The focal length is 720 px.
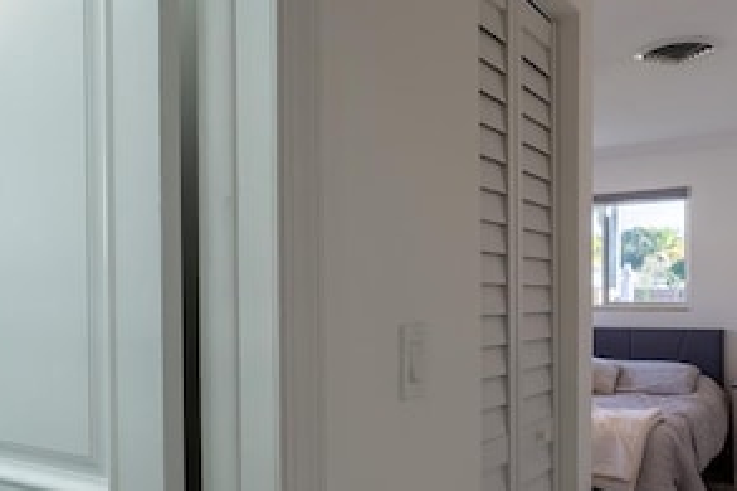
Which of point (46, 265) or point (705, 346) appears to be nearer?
point (46, 265)

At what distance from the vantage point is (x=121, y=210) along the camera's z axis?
1.00 m

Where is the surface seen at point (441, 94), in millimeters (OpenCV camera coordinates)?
(128, -258, 1287)

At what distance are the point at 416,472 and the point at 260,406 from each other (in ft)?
1.23

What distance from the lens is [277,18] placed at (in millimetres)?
928

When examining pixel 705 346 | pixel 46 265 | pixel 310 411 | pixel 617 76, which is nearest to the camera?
pixel 310 411

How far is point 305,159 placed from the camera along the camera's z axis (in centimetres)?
94

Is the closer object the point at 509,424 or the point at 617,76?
the point at 509,424

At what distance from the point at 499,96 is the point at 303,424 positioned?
3.12 ft

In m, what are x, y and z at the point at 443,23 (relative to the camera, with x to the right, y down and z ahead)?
(0.13, -0.38, 1.30)

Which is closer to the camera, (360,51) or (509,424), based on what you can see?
(360,51)

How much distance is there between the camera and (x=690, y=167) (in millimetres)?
5523

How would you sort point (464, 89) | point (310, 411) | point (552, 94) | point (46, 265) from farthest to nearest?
point (552, 94), point (464, 89), point (46, 265), point (310, 411)

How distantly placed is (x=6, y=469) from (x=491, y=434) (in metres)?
0.93

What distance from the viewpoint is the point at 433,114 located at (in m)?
1.26

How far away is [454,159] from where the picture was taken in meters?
1.32

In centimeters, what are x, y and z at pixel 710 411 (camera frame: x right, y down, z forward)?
(223, 109, 460)

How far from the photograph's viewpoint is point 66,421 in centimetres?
107

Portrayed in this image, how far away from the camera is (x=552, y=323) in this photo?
189cm

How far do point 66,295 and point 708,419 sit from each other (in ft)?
14.5

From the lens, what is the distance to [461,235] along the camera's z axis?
1336 mm

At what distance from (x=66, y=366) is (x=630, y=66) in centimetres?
340

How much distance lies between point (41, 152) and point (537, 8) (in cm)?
123
